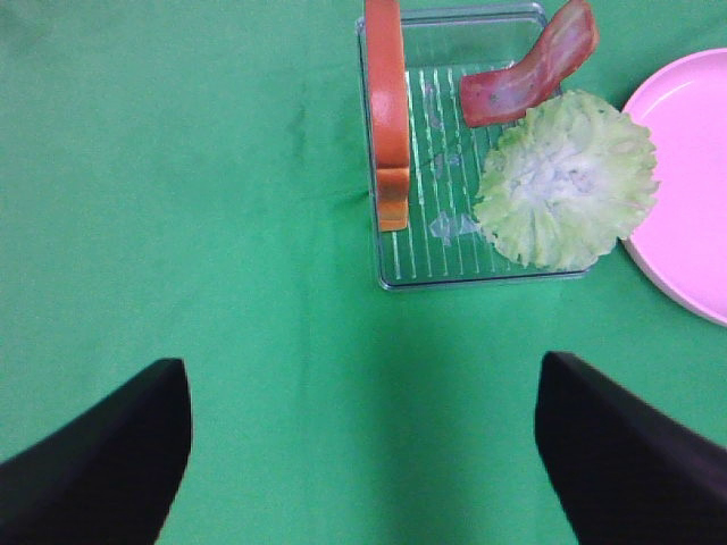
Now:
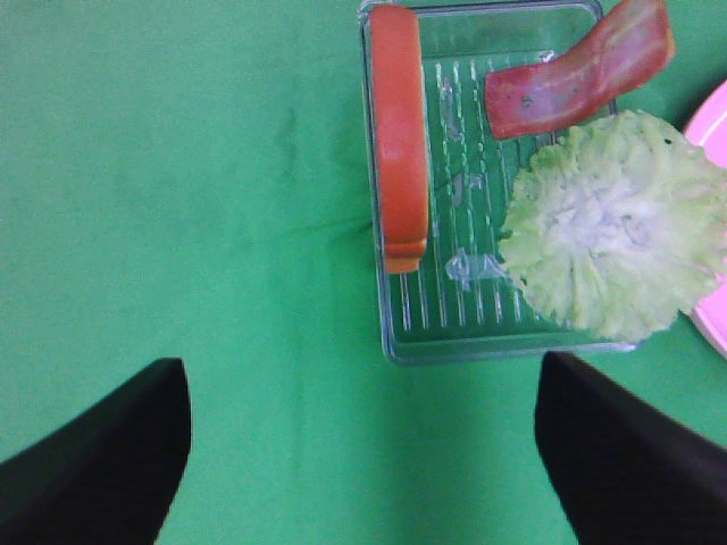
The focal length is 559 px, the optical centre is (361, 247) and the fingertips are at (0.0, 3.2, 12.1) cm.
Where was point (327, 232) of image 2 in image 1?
[331, 200]
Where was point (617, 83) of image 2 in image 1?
[560, 70]
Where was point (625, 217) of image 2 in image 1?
[571, 172]
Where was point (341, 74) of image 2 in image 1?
[342, 79]
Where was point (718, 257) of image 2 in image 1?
[645, 194]
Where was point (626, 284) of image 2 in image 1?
[575, 224]
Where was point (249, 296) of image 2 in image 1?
[263, 251]
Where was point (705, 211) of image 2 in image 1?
[634, 161]
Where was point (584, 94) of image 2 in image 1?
[537, 87]
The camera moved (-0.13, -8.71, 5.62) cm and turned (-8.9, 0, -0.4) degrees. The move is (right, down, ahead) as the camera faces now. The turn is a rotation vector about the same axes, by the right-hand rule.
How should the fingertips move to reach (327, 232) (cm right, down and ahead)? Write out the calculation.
Same point in image 1: (331, 200)
Lens distortion: small
With the camera's turn undone = (331, 200) rotated by (8.9, 0, 0.4) degrees = (331, 110)
Disparity in y = 110 − 232 = -122 px
Pixels from centre = 110 − 247 = -137 px
Depth = (focal length × move down − pixels from centre × move ahead) / disparity = (559 × (-8.71) − (-137) × 5.62) / (-122) = (-4868.89 − (-769.94)) / (-122) = -4098.95 / (-122) = 33.6 cm
Right of the camera = (x − centre x) × depth / focal length = (327 − 361) × 33.6 / 559 = -2.0 cm
Down from the camera = (y − centre y) × depth / focal length = (232 − 247) × 33.6 / 559 = -0.9 cm
From the fingertips = (right, down, depth) − fingertips = (-2.0, -0.9, 33.6) − (0.0, 3.2, 12.1) = (-2.0, -4.1, 21.5) cm
Between the fingers? no
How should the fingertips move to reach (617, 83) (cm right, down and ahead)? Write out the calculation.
Same point in image 1: (560, 70)
Lens distortion: small
With the camera's turn undone = (560, 70) rotated by (8.9, 0, 0.4) degrees = (575, -30)
Disparity in y = -30 − 83 = -113 px
Pixels from centre = -30 − 247 = -277 px
Depth = (focal length × move down − pixels from centre × move ahead) / disparity = (559 × (-8.71) − (-277) × 5.62) / (-113) = (-4868.89 − (-1556.74)) / (-113) = -3312.15 / (-113) = 29.3 cm
Right of the camera ≈ 13.3 cm
Down from the camera ≈ -8.5 cm
From the fingertips = (right, down, depth) − fingertips = (13.3, -8.5, 29.3) − (0.0, 3.2, 12.1) = (13.3, -11.7, 17.2) cm
Between the fingers? no
